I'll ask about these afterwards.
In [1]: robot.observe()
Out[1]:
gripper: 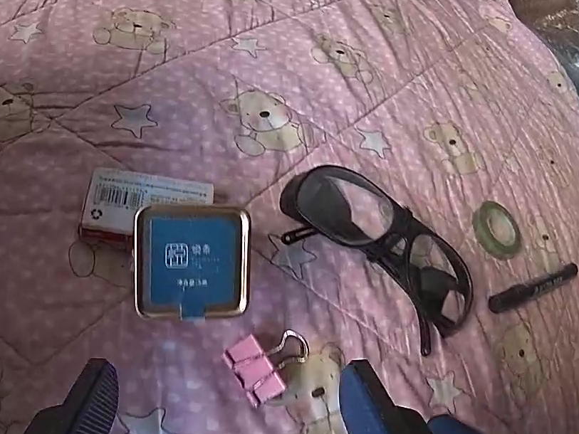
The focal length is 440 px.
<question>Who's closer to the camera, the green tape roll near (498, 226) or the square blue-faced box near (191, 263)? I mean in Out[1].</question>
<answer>square blue-faced box</answer>
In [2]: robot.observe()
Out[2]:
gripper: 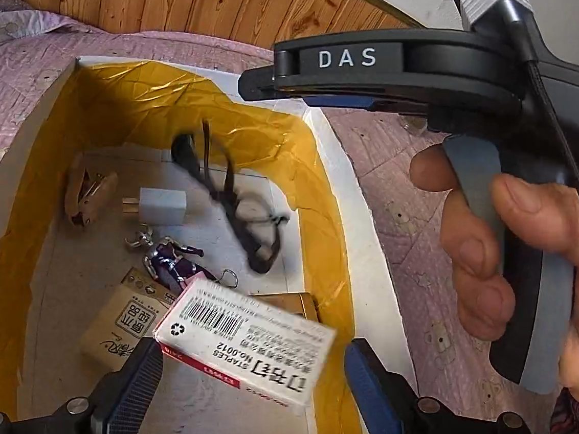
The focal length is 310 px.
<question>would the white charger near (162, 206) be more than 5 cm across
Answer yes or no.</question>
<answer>no</answer>
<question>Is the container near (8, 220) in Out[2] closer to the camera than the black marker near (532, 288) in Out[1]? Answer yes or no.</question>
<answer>yes</answer>
